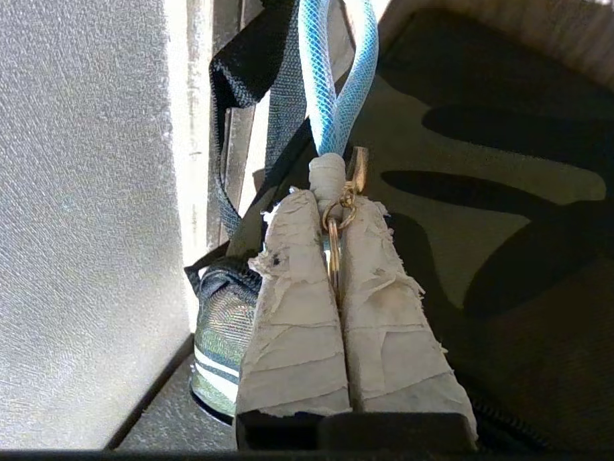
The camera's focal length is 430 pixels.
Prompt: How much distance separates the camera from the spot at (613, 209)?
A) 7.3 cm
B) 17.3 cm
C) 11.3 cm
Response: B

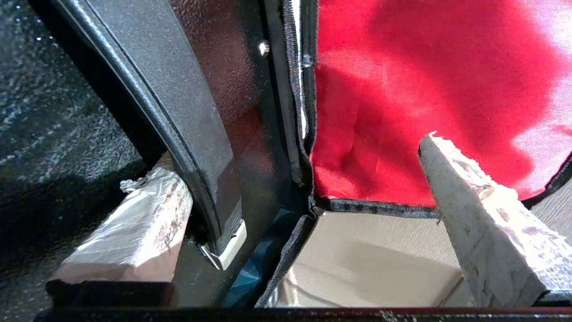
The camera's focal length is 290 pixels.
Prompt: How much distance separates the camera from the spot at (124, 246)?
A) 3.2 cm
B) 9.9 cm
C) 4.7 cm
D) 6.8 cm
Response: D

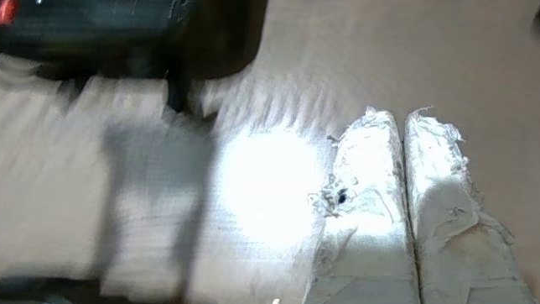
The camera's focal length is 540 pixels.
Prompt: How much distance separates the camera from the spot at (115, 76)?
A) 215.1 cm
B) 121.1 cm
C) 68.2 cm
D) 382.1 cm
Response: C

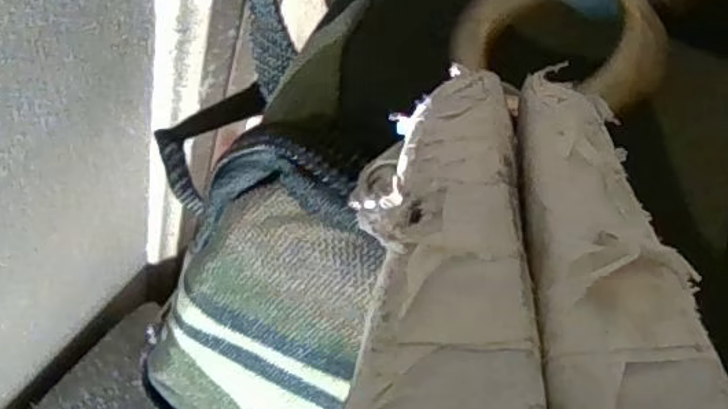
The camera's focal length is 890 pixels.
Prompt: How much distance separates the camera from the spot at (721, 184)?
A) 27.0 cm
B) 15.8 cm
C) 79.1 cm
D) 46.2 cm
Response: B

